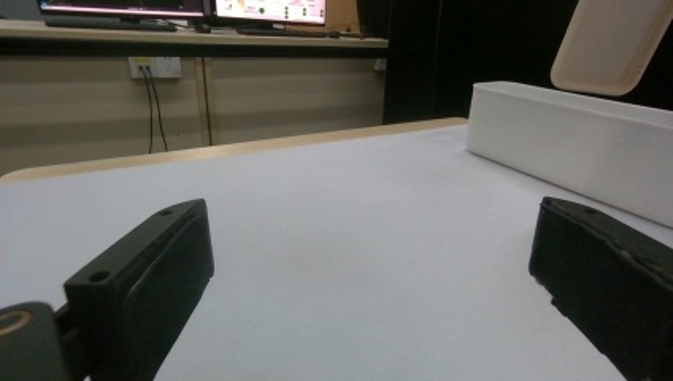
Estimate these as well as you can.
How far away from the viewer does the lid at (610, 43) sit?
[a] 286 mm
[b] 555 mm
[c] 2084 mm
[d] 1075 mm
[a] 286 mm
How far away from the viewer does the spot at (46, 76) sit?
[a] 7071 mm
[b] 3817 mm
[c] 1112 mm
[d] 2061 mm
[c] 1112 mm
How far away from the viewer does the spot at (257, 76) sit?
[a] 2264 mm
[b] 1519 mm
[b] 1519 mm
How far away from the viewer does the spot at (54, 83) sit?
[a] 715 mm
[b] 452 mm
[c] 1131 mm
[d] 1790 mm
[c] 1131 mm
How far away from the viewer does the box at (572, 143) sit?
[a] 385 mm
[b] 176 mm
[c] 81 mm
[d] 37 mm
[a] 385 mm
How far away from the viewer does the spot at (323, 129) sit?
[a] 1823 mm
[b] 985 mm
[a] 1823 mm
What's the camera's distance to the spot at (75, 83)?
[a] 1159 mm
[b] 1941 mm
[a] 1159 mm
